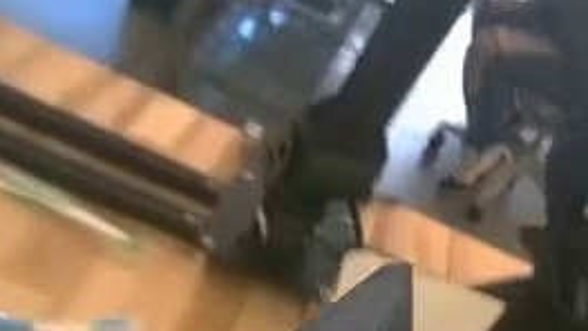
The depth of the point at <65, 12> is 247 cm.
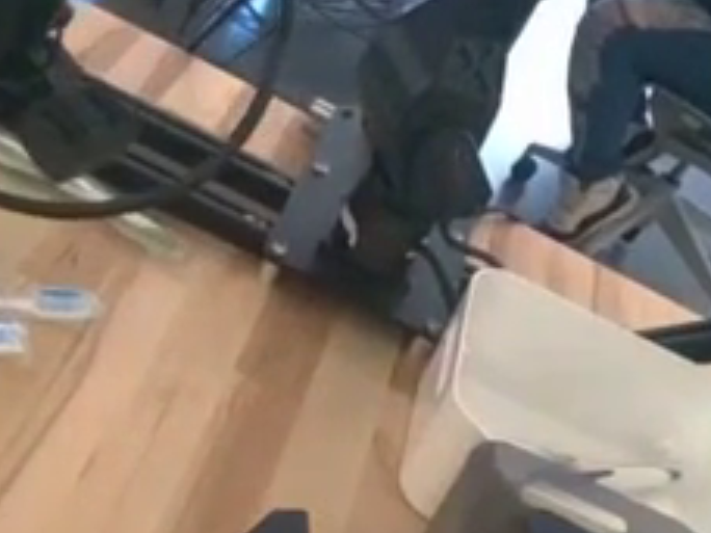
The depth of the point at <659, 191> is 247 cm.
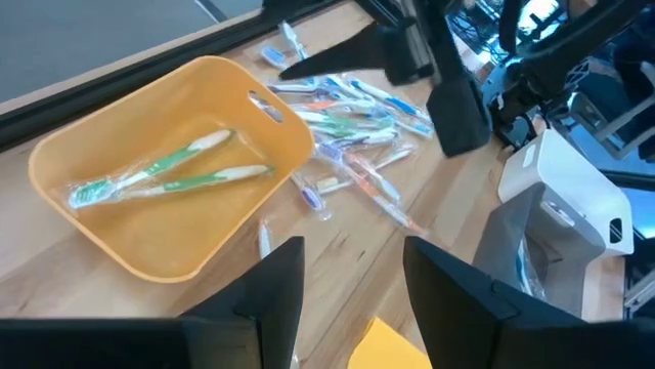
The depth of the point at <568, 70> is 48 cm.
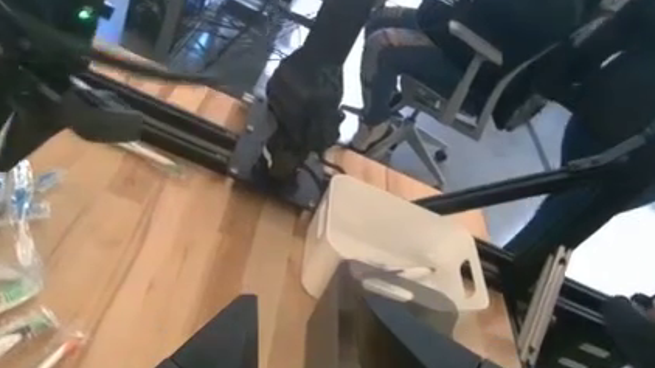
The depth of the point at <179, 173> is 61 cm.
